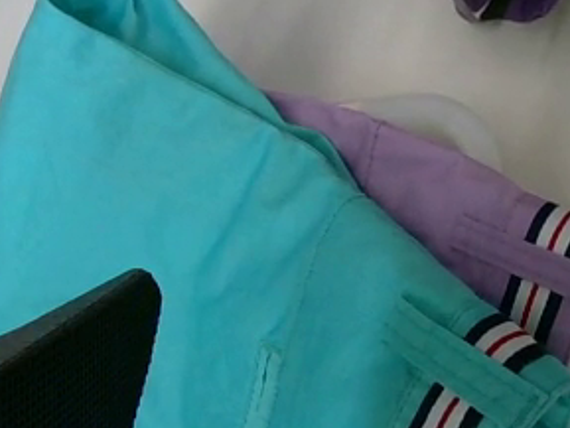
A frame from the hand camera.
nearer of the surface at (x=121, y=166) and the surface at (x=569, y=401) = the surface at (x=569, y=401)
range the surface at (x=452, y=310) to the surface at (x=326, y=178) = 8.4 cm
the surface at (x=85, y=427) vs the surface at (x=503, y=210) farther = the surface at (x=503, y=210)
